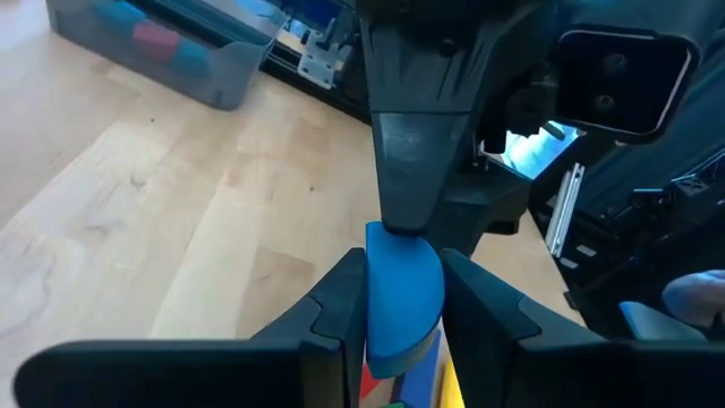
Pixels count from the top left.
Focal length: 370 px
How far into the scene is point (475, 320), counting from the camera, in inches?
approximately 2.9 in

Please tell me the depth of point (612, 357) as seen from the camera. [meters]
approximately 0.039 m

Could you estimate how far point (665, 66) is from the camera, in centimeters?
approximately 13.3 cm

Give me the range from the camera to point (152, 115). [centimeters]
approximately 32.5 cm

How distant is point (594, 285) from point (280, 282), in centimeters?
approximately 71.0 cm

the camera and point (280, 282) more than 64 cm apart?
no

